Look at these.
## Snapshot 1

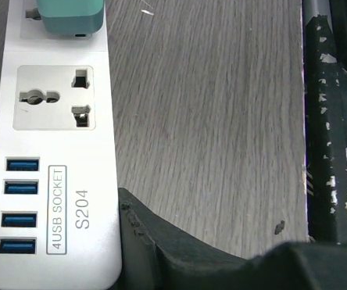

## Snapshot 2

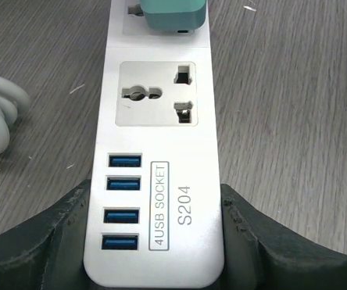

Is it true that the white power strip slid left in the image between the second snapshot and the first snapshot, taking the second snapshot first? yes
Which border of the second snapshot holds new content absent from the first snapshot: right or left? left
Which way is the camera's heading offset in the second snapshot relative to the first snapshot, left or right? left
